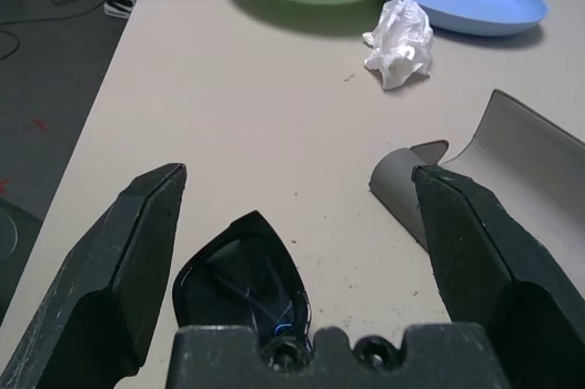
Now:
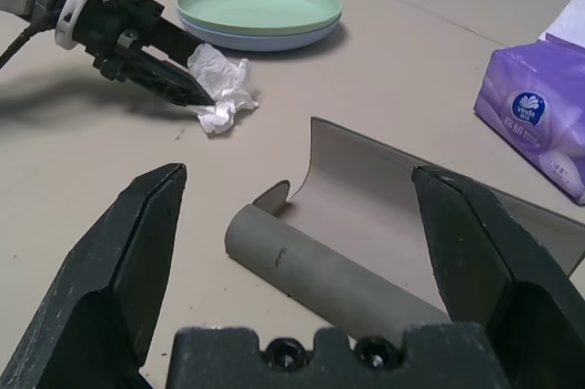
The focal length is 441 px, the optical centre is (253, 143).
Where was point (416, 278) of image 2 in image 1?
hidden
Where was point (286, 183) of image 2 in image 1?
[445, 143]
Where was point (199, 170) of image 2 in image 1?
[362, 111]
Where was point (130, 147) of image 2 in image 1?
[300, 75]
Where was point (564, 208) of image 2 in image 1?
out of view
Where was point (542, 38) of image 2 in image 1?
out of view
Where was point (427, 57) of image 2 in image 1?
out of view
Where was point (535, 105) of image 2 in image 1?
out of view
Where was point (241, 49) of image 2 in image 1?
hidden
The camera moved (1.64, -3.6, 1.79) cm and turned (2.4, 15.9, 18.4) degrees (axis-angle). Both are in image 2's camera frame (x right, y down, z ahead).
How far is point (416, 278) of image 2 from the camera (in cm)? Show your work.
Same point in image 1: hidden, so can't triangulate
Depth ≈ 23.1 cm
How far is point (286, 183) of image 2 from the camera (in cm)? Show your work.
Same point in image 1: (445, 143)
Lens distortion: small
Without the rotation = (445, 143) rotated by (-2.4, -15.9, -18.4) degrees = (308, 123)
Shift in y = 123 - 183 = -60 px
Pixels from centre = 123 - 143 = -20 px
Depth = (focal length × move down - pixels from centre × move ahead) / shift = (441 × (-3.6) - (-20) × 1.79) / (-60) = (-1587.6 - (-35.8)) / (-60) = -1551.8 / (-60) = 25.9 cm
